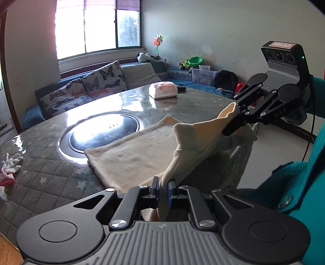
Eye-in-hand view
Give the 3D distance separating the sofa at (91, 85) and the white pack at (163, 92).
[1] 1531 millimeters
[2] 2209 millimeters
[1] 1531 millimeters

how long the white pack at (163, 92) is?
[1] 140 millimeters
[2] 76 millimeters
[1] 140 millimeters

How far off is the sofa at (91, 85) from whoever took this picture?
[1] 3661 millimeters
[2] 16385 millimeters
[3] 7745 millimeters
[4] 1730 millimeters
[4] 1730 millimeters

